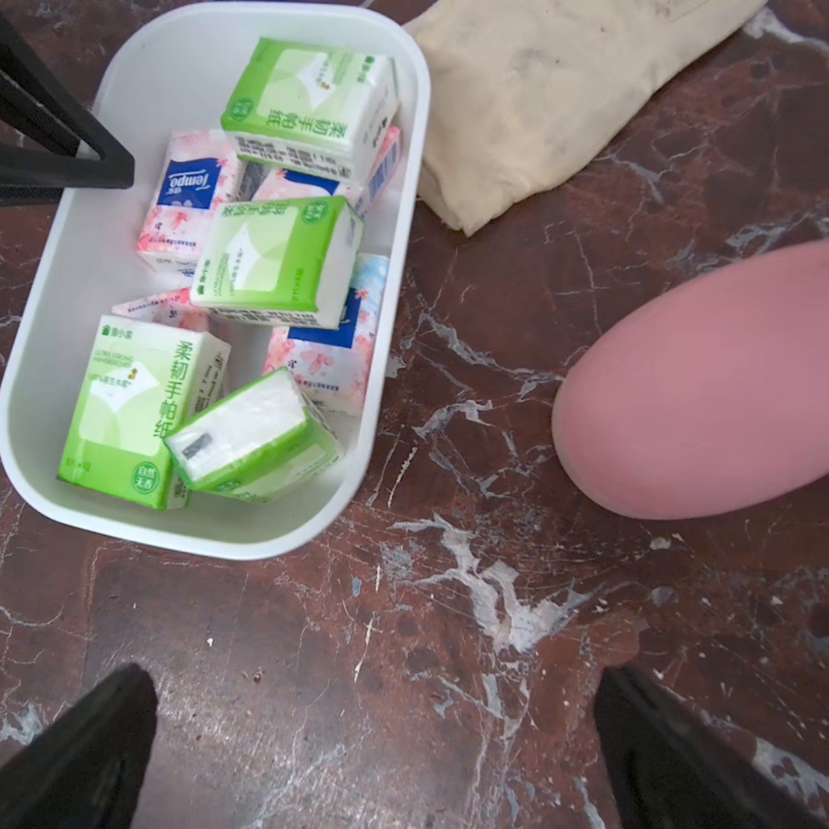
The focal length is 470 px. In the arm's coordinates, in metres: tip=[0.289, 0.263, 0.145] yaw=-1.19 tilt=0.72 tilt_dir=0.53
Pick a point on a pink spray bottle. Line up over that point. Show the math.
Pink spray bottle: at (774, 364)
Where the gripper would land: (413, 602)
Offset right in the image ≈ 0.098 m
Offset up in the image ≈ 0.067 m
Image right, in the arm's axes = (cos(yaw), sin(yaw)) = (cos(-1.19), sin(-1.19)) = (0.372, -0.928)
Image up, in the arm's axes = (-sin(yaw), cos(yaw)) = (0.928, 0.372)
Move = offset right * image right + offset up * image up = 0.098 * (0.372, -0.928) + 0.067 * (0.928, 0.372) = (0.099, -0.066) m
New position = tip + move = (0.289, 0.263) + (0.099, -0.066) = (0.388, 0.197) m
Length of the move = sqrt(0.099^2 + (-0.066)^2) = 0.119 m
Lined up before moving (within 0.02 m)? 0.119 >= 0.02, so no
